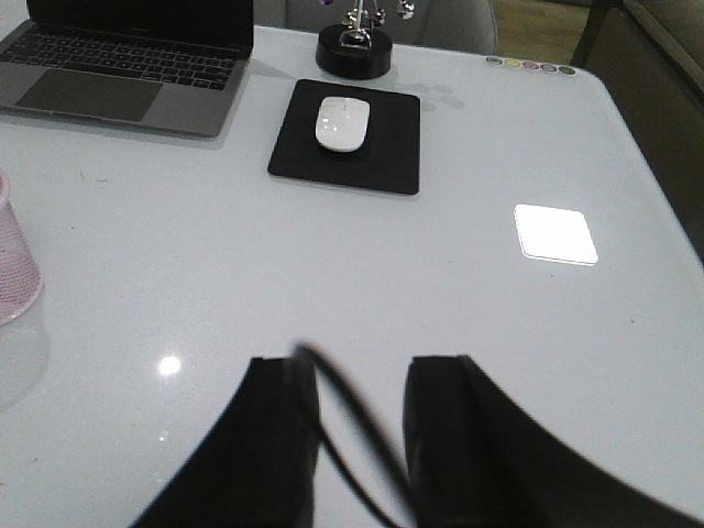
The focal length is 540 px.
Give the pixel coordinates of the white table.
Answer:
(363,276)

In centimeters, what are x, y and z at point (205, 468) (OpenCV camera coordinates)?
(-2.0, 3.0, 7.4)

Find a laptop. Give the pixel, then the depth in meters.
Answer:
(127, 66), 0.671 meters

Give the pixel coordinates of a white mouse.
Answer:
(342, 122)

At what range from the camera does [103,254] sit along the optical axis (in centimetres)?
47.2

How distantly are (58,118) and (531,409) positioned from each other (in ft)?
1.836

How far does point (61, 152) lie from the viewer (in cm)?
56.1

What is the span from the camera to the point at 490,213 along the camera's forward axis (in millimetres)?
567

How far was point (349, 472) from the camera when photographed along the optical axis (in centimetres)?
36.4

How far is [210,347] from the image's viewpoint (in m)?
0.419

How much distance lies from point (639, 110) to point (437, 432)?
143.6 centimetres

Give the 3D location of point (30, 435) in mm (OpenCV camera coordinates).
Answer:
(-209, 120, 359)

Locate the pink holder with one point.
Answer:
(17, 270)

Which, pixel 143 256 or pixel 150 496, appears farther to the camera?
pixel 143 256

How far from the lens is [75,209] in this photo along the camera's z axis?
50.7 centimetres

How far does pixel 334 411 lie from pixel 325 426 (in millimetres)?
13

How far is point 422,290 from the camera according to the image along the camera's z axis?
48.3cm

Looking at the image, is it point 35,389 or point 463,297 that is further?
point 463,297

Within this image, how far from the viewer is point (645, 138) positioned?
1.270m

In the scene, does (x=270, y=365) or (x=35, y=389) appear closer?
(x=270, y=365)

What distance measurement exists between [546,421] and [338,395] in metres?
0.156
